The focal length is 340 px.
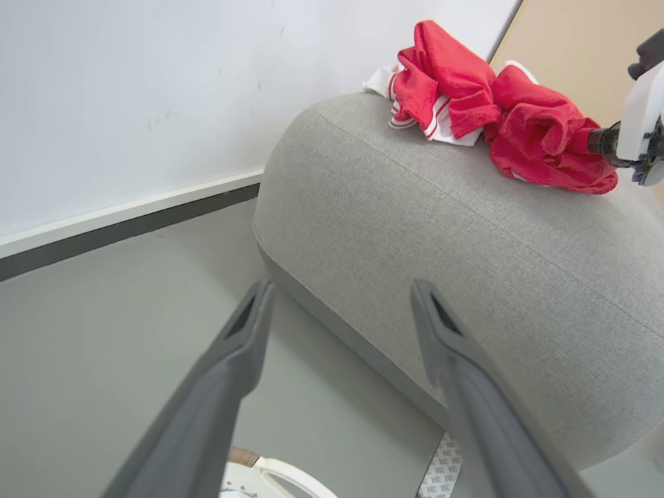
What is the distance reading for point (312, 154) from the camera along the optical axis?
42.8 centimetres

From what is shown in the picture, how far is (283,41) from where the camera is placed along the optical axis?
622 millimetres

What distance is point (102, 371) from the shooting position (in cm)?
42.6

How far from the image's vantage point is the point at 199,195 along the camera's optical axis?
0.675 m

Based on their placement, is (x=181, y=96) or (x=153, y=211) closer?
(x=181, y=96)

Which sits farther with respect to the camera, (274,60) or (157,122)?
(274,60)

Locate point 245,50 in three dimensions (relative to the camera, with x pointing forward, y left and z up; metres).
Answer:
(0.573, 0.144, 0.332)

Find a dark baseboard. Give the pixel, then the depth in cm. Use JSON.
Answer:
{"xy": [66, 245], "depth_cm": 52.1}

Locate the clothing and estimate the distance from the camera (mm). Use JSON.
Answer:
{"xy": [486, 111], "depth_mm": 383}

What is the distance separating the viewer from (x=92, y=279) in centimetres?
52.2

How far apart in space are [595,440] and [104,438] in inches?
21.10

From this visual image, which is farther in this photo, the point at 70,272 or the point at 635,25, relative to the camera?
the point at 635,25

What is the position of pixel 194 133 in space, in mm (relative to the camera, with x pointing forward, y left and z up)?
(596, 241, 201)

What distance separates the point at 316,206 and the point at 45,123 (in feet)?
1.154

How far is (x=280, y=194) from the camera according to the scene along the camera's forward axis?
46.9cm

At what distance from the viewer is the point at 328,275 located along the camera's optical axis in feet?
1.499

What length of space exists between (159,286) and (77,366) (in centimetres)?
16.7

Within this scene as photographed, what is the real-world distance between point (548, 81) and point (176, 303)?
149.4 cm

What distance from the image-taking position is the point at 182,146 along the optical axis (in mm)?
591

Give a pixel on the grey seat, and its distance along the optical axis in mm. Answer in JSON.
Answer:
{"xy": [480, 262], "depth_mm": 346}
